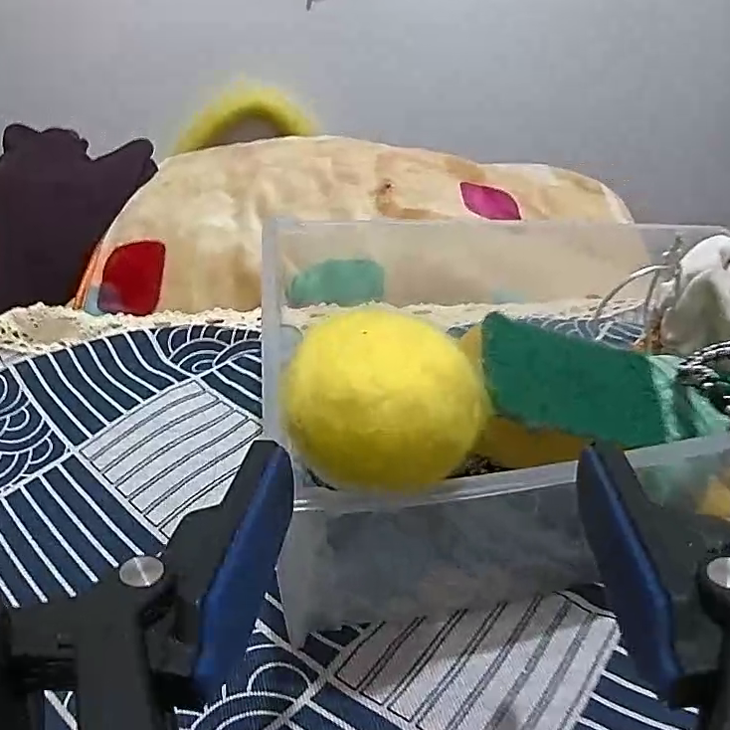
the yellow felt ball seen at (x=384, y=403) physical width: 4.5 cm
